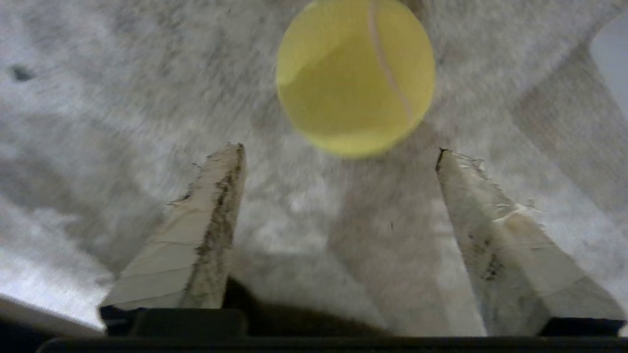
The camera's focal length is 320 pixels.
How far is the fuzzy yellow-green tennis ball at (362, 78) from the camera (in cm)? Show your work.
True span ≈ 6.4 cm
Edge pixels: (276, 78), (434, 78)
Span in the image = 434 − 276 = 158 px
Distance = focal length × true span / span in the image = 320 × 6.4 / 158 = 13.0 cm
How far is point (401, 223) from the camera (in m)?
0.257
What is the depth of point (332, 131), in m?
0.143
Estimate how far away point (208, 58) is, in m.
0.184
